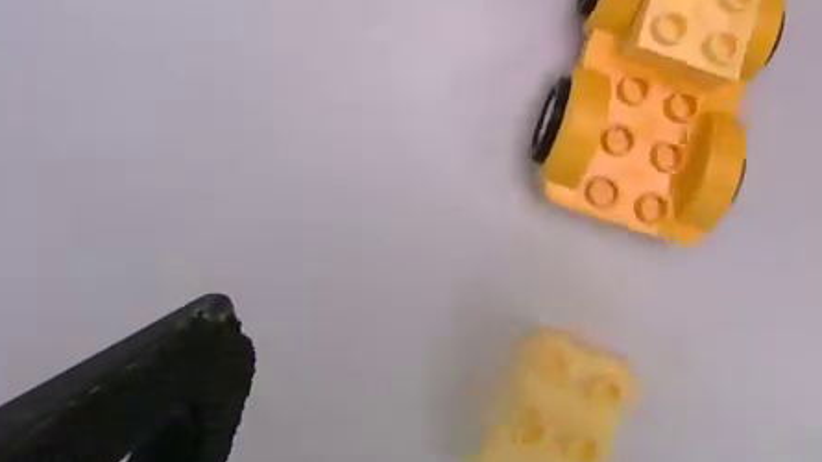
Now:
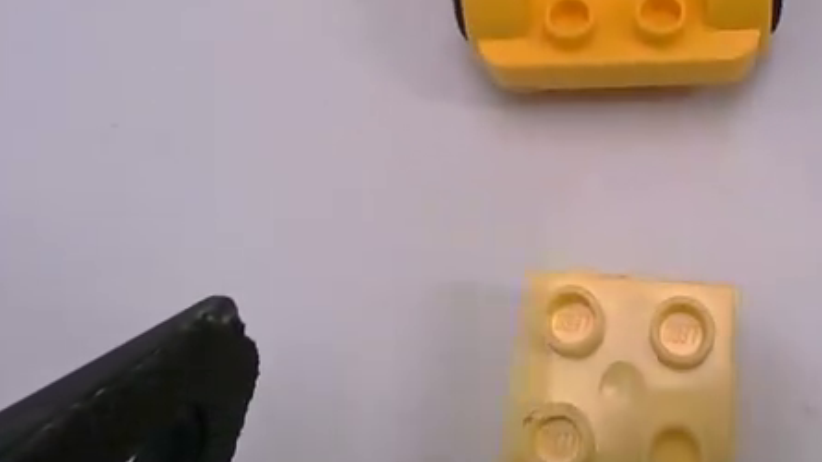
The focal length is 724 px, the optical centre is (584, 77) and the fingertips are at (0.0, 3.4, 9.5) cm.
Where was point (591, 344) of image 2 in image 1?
[559, 385]
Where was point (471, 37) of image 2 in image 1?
[543, 173]
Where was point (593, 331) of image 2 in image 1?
[562, 380]
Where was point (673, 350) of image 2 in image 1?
[597, 399]
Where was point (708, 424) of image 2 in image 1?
[601, 438]
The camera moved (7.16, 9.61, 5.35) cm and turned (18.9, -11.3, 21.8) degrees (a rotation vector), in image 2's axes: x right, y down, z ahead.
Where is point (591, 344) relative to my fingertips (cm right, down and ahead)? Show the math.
Match in image 1: (559, 385)
Lens distortion: small
Corrected for the turn = (559, 385) rotated by (-18.9, 11.3, -21.8) degrees = (915, 691)
Disparity in y = 691 - 344 = 347 px
Pixels from centre = 691 - 77 = 614 px
Depth = (focal length · move down - pixels from centre · move ahead) / disparity = (724 · 9.61 - 614 · 5.35) / 347 = (6957.64 - 3284.9) / 347 = 3672.74 / 347 = 10.6 cm
Right of the camera = (x - centre x) · depth / focal length = (591 - 584) · 10.6 / 724 = 0.1 cm
Down from the camera = (y - centre y) · depth / focal length = (344 - 77) · 10.6 / 724 = 3.9 cm
From the fingertips = (right, down, depth) - fingertips = (0.1, 3.9, 10.6) - (0.0, 3.4, 9.5) = (0.1, 0.5, 1.1) cm
If I closed now, would that point be between the fingertips? maybe
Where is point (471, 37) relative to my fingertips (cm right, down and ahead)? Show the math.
Match in image 1: (543, 173)
Lens distortion: small
Corrected for the turn = (543, 173) rotated by (-18.9, 11.3, -21.8) degrees = (781, 416)
Disparity in y = 416 - 37 = 379 px
Pixels from centre = 416 - 77 = 339 px
Depth = (focal length · move down - pixels from centre · move ahead) / disparity = (724 · 9.61 - 339 · 5.35) / 379 = (6957.64 - 1813.65) / 379 = 5143.99 / 379 = 13.6 cm
Right of the camera = (x - centre x) · depth / focal length = (471 - 584) · 13.6 / 724 = -2.1 cm
Down from the camera = (y - centre y) · depth / focal length = (37 - 77) · 13.6 / 724 = -0.8 cm
From the fingertips = (right, down, depth) - fingertips = (-2.1, -0.8, 13.6) - (0.0, 3.4, 9.5) = (-2.1, -4.2, 4.1) cm
If I closed now, would that point be between the fingertips? no
